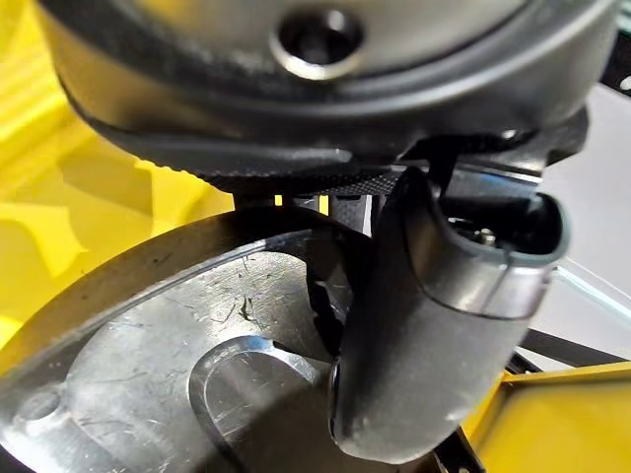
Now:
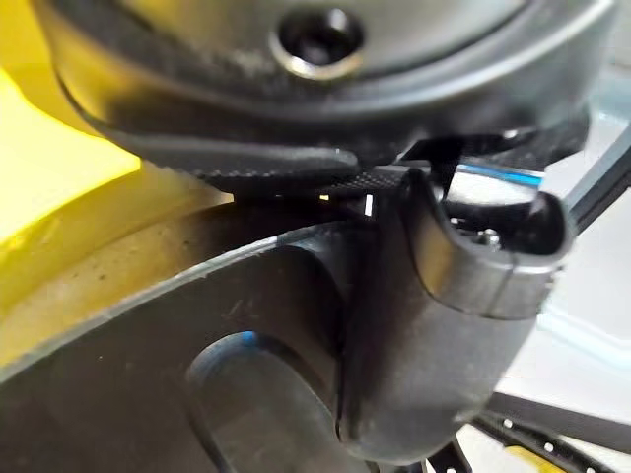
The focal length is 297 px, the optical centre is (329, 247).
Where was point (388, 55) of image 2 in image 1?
on the gripper
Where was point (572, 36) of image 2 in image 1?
on the gripper
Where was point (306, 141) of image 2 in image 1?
on the gripper
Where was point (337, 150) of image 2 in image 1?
on the gripper
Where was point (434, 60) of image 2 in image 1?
on the gripper
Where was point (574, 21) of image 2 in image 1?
on the gripper
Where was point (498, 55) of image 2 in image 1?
on the gripper
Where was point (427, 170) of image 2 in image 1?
on the gripper
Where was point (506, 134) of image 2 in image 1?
on the gripper
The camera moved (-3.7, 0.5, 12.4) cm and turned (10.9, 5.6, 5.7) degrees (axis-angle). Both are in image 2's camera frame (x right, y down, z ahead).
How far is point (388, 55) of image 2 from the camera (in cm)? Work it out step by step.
In image 1: it moves with the camera, so can't triangulate
Estimated depth ~ 4.5 cm
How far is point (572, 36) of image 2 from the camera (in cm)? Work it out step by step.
In image 1: it moves with the camera, so can't triangulate
Estimated depth ~ 4.0 cm
